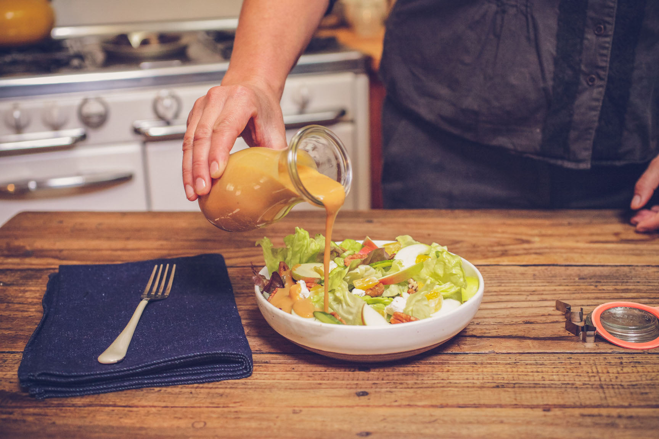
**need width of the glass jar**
6.6cm

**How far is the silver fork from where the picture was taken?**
84.7cm

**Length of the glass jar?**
14.5cm

